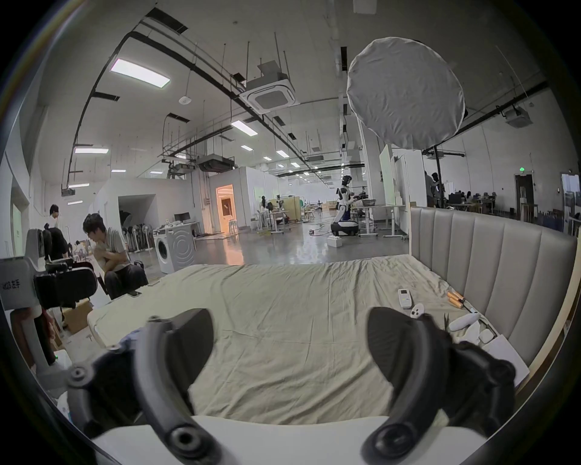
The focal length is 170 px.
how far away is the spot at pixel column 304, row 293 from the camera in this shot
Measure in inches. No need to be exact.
Looks like 32 inches.
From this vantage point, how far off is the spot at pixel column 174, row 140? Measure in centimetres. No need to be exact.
It's roughly 585 centimetres from the lens.
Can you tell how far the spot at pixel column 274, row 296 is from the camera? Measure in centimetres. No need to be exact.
It's 82 centimetres away.
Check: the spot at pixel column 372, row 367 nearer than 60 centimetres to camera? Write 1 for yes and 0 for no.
1
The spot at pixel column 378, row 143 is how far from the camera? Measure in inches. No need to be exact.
It's 201 inches away.
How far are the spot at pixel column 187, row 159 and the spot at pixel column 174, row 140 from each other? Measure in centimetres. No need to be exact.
They're about 118 centimetres apart.
